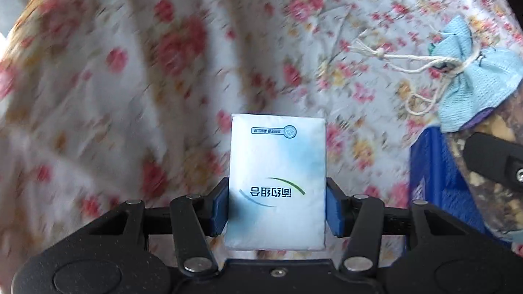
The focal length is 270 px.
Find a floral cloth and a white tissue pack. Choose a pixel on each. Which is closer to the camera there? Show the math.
Floral cloth: at (198, 7), depth ≈ 17.8 cm
White tissue pack: at (277, 155), depth ≈ 12.5 cm
Depths: 12.5 < 17.8
Closer to the camera: white tissue pack
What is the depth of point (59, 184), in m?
0.100
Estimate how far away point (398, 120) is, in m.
0.255
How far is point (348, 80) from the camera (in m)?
0.278
